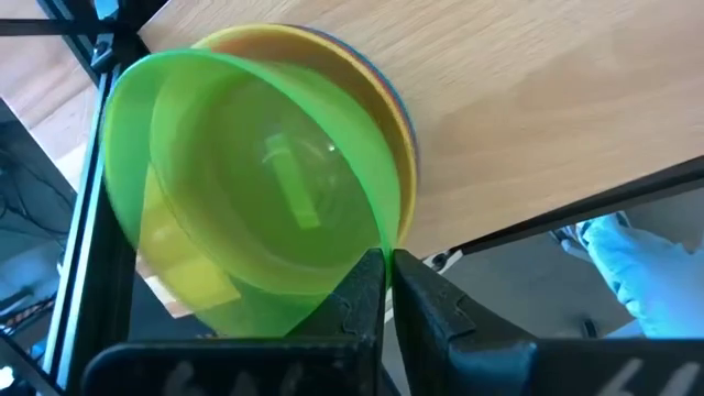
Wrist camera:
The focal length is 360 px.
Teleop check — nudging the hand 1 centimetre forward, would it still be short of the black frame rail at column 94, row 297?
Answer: Yes.
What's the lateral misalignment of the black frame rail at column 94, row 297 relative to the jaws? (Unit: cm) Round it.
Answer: 12 centimetres to the left, approximately.
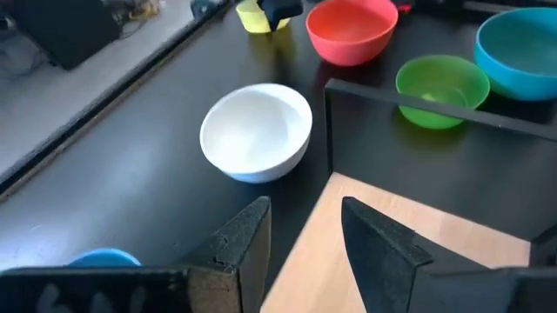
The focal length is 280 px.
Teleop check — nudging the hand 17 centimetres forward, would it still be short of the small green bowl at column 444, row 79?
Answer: Yes.
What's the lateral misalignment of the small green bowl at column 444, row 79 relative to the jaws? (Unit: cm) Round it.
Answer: 24 centimetres to the right, approximately.
